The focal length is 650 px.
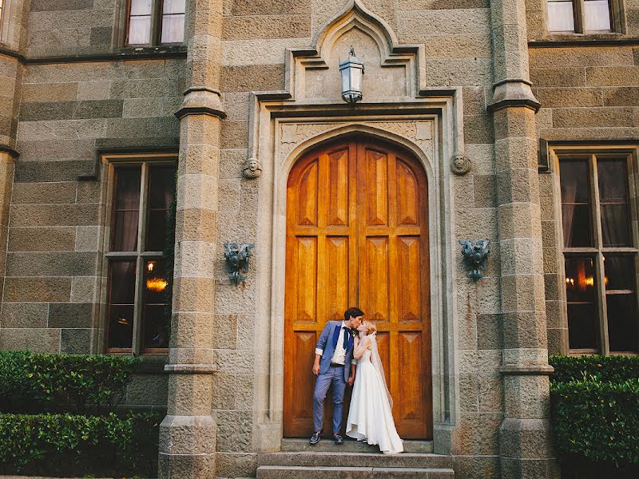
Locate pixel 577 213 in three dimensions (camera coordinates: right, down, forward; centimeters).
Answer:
(379, -38, 953)

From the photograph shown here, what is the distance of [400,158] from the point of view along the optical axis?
886 cm

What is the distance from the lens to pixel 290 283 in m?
8.67

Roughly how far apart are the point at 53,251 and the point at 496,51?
7.07 m

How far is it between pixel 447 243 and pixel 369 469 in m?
2.89

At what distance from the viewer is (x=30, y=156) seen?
34.2 feet

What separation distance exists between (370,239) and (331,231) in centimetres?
52

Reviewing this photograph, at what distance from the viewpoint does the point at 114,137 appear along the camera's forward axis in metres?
10.3

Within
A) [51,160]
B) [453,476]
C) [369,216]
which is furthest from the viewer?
[51,160]

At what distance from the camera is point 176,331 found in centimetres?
803

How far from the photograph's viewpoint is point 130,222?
10.2 metres

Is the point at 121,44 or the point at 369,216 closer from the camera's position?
the point at 369,216

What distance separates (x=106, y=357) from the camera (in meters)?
8.67

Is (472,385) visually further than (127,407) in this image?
No

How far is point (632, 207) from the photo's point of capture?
9436 mm

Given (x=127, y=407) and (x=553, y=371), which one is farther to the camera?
(x=127, y=407)

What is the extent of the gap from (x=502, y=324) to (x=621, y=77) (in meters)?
4.56

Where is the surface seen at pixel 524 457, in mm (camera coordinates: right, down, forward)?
(2293, 2445, 7281)

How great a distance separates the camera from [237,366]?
8.12m

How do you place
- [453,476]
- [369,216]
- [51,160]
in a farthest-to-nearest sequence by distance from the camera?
[51,160]
[369,216]
[453,476]

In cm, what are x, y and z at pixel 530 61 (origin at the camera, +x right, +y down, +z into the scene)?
(319, -268, 981)

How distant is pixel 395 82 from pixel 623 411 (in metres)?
4.86

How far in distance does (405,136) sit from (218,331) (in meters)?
3.51
